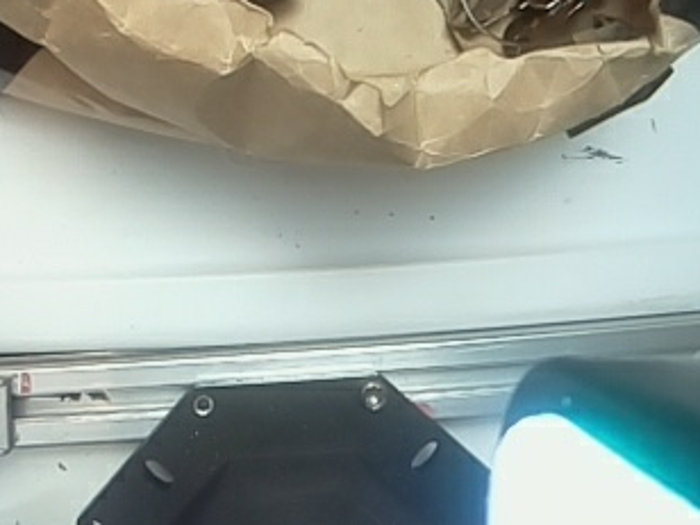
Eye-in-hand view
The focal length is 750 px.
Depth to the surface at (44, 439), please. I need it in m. 0.274
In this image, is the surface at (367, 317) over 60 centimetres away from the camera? No.
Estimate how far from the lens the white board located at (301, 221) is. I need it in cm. 28.4
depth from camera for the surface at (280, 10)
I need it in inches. 10.8
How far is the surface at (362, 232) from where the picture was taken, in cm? 28.9
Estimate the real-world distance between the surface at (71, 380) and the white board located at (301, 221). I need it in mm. 105
